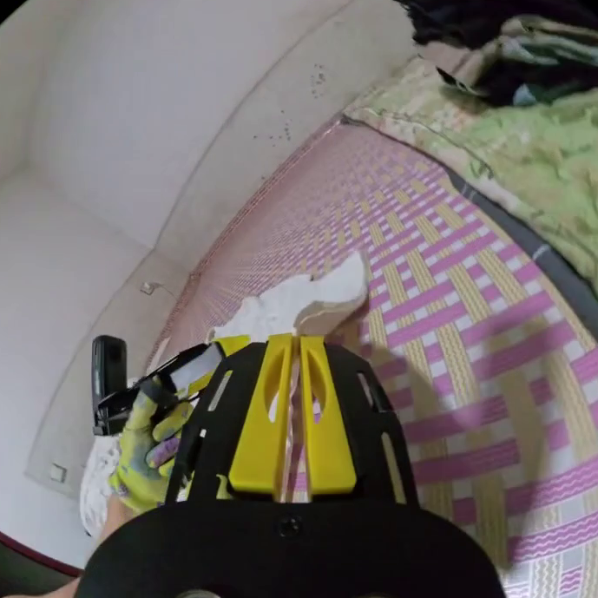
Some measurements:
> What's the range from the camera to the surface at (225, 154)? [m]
1.38m.
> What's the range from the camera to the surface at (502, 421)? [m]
0.10m.
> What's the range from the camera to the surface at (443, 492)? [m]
0.10m.
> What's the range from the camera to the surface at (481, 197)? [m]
0.21m.
